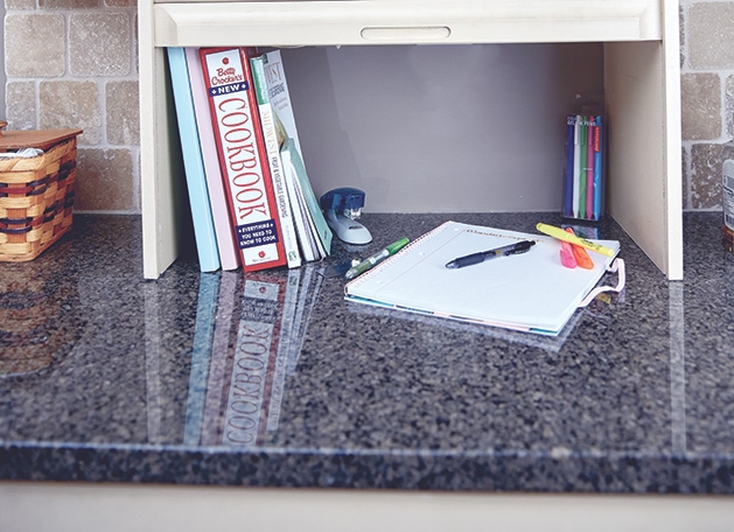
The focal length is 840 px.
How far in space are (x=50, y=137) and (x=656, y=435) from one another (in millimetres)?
884

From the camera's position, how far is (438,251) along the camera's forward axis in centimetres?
109

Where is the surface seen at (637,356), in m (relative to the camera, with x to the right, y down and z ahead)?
(0.25, 0.08, 0.77)

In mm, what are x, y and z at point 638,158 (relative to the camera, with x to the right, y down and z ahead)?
(352, -140, 1095)

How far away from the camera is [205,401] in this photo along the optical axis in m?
0.70

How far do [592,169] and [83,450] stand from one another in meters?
0.88

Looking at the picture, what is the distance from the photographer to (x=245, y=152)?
1036 millimetres

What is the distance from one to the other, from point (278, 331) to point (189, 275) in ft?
0.79

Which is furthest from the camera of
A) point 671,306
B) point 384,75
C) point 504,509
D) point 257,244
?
point 384,75

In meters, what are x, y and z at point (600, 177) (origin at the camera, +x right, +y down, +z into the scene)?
(0.35, -0.13, 1.25)

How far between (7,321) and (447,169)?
2.29ft

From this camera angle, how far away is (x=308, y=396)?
703mm

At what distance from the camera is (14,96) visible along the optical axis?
1306 millimetres

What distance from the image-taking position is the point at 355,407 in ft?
2.23

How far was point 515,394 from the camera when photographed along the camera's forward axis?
0.70 metres

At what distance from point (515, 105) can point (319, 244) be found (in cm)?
41

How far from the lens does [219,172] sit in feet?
3.44

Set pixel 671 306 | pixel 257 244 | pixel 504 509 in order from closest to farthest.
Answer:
pixel 504 509 < pixel 671 306 < pixel 257 244

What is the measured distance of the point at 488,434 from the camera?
63cm

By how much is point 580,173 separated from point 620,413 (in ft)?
2.17

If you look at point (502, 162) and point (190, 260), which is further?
point (502, 162)

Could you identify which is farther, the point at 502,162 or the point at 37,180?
the point at 502,162

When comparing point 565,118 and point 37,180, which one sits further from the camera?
point 565,118
